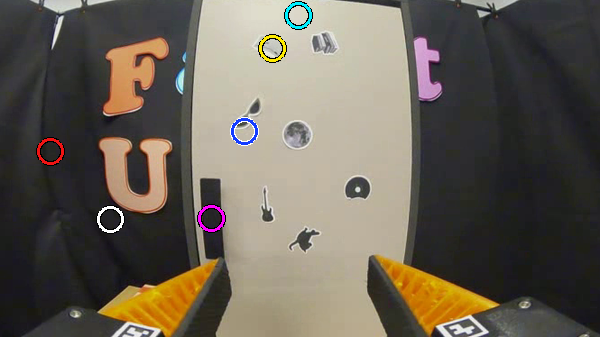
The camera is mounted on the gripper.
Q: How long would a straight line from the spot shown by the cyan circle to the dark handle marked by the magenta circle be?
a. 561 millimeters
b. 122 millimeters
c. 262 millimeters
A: c. 262 millimeters
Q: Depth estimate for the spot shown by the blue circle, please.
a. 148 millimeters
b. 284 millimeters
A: b. 284 millimeters
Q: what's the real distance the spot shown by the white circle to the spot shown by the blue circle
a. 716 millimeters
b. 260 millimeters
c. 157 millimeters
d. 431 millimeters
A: a. 716 millimeters
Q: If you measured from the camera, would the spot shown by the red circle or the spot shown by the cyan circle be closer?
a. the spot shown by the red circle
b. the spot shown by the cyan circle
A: b. the spot shown by the cyan circle
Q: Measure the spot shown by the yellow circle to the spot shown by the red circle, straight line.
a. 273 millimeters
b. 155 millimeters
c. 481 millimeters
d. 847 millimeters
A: d. 847 millimeters
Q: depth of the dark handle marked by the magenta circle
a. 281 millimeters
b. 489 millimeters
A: a. 281 millimeters
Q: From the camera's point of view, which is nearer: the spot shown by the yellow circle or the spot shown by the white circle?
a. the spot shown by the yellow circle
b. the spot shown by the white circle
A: a. the spot shown by the yellow circle
